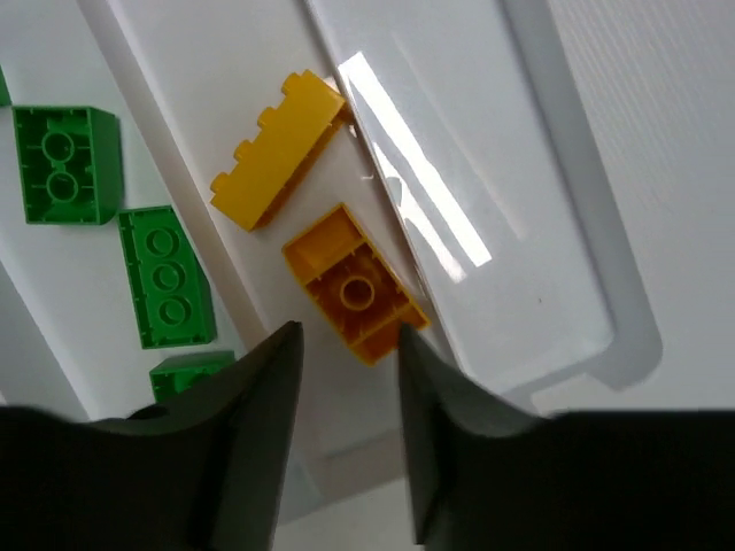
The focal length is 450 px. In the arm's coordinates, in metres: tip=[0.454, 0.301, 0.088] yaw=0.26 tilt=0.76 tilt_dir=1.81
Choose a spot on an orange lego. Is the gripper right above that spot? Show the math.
Orange lego: at (333, 258)
Where the gripper would land: (350, 317)
Offset right in the picture ≈ -0.006 m
Offset up in the picture ≈ 0.022 m
Picture right, in the arm's axes = (cos(yaw), sin(yaw)) = (cos(0.26), sin(0.26)) = (0.966, 0.257)
Picture up, in the arm's axes = (-sin(yaw), cos(yaw)) = (-0.257, 0.966)
Move = offset right × picture right + offset up × picture up = -0.006 × (0.966, 0.257) + 0.022 × (-0.257, 0.966) = (-0.011, 0.020) m
New position = tip + move = (0.454, 0.301) + (-0.011, 0.020) = (0.443, 0.321) m
Distance to move = √((-0.011)² + 0.020²) = 0.023 m
Lined up (within 0.02 m)? 0.023 ≥ 0.02, so no
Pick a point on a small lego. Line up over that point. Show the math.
Small lego: at (169, 287)
Where the gripper would land: (350, 317)
Offset right in the picture ≈ -0.084 m
Offset up in the picture ≈ 0.007 m
Picture right, in the arm's axes = (cos(yaw), sin(yaw)) = (cos(0.26), sin(0.26)) = (0.966, 0.257)
Picture up, in the arm's axes = (-sin(yaw), cos(yaw)) = (-0.257, 0.966)
Move = offset right × picture right + offset up × picture up = -0.084 × (0.966, 0.257) + 0.007 × (-0.257, 0.966) = (-0.083, -0.015) m
New position = tip + move = (0.454, 0.301) + (-0.083, -0.015) = (0.371, 0.286) m
Distance to move = √((-0.083)² + (-0.015)²) = 0.084 m
Already lined up (within 0.02 m)? 0.084 ≥ 0.02, so no
